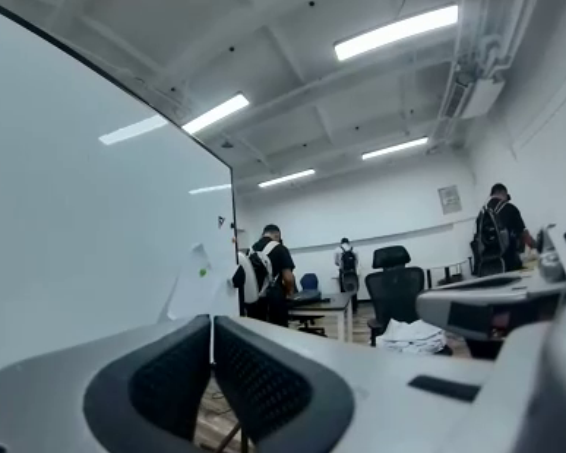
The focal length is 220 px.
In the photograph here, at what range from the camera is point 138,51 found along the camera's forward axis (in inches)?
72.20

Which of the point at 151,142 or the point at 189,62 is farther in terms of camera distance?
the point at 189,62

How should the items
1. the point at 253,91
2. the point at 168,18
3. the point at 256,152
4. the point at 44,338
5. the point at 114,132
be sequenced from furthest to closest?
the point at 256,152 > the point at 253,91 > the point at 168,18 > the point at 114,132 > the point at 44,338

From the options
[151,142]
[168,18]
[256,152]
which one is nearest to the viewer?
[151,142]

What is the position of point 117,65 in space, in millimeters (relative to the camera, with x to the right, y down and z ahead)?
(-2012, -2155, 1883)

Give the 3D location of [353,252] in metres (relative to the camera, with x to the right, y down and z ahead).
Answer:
(1.615, 0.587, 5.258)

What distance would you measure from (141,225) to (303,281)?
5.504m

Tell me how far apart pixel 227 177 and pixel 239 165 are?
416.8 cm

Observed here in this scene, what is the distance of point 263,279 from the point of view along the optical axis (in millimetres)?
2060

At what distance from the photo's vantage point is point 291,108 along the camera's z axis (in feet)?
10.772

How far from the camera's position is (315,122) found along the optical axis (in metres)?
3.983

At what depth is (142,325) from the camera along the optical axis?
46.9 centimetres

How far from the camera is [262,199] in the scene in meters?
6.121

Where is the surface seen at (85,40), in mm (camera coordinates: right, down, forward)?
(-2135, -2240, 1355)

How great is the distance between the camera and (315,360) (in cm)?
7.3

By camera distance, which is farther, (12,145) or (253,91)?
(253,91)

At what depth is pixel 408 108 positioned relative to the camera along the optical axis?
3.941 meters

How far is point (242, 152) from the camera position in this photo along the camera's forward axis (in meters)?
4.463

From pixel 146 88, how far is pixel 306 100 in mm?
2327

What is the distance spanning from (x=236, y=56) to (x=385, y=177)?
4386mm

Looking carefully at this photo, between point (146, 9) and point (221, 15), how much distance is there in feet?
2.773

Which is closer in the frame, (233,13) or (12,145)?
(12,145)

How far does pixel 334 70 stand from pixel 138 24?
271.5cm
